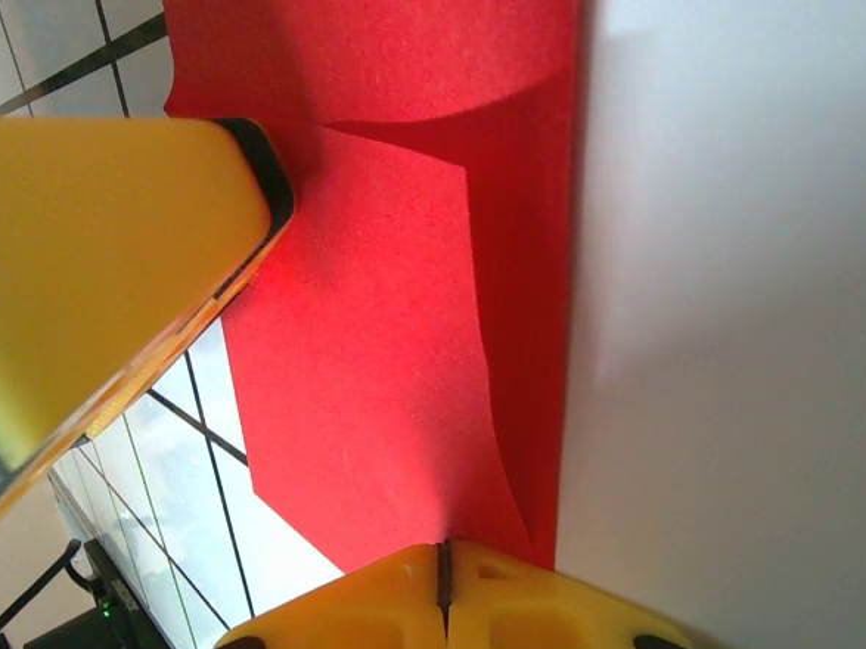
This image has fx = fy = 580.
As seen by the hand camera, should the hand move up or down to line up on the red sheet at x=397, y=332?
up

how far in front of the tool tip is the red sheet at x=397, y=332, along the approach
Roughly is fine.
around 1 cm

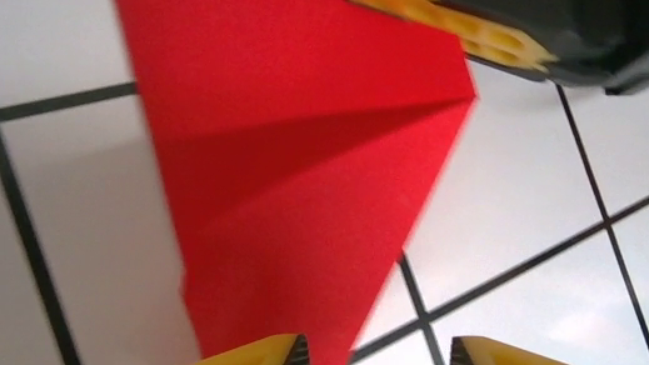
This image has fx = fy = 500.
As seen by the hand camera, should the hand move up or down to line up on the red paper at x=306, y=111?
up

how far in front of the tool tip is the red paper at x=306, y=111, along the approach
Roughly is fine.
around 8 cm

